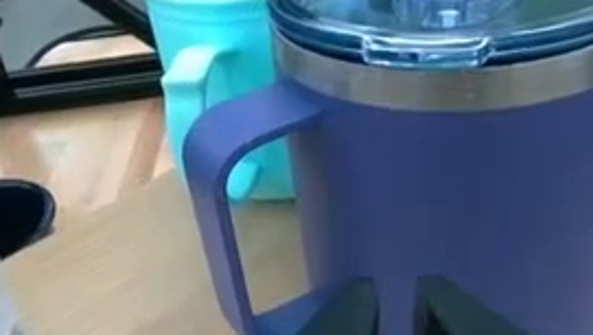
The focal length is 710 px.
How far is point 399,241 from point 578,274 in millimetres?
51

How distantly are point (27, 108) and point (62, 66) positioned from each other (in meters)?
0.063

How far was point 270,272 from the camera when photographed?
25.5 cm

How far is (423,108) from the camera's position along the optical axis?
0.148 m

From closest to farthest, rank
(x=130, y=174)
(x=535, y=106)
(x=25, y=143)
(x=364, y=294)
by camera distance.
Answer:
(x=364, y=294), (x=535, y=106), (x=130, y=174), (x=25, y=143)

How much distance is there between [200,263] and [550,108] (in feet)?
0.510

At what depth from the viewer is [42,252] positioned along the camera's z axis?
0.934 feet

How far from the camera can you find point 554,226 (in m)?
0.166

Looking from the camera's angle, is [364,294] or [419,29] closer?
[364,294]

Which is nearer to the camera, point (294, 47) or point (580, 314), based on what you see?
point (294, 47)

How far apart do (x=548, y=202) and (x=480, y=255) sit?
20 mm

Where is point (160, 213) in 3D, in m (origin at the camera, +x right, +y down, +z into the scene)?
(-0.056, 0.019, 0.297)

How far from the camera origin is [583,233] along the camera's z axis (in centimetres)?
17.2

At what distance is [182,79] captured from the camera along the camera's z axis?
0.697 ft

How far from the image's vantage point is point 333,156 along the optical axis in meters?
0.166

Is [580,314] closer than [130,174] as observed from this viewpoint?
Yes

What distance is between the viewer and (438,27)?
15.3cm

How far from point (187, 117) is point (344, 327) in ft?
0.463

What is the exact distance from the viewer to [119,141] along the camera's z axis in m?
0.660

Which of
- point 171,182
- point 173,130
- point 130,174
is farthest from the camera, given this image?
point 130,174

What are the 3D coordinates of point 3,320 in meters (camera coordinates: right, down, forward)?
(-0.088, 0.046, 0.213)

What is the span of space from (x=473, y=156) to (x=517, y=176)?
0.012 m

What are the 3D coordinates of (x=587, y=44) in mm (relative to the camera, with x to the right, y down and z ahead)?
(60, -25, 144)
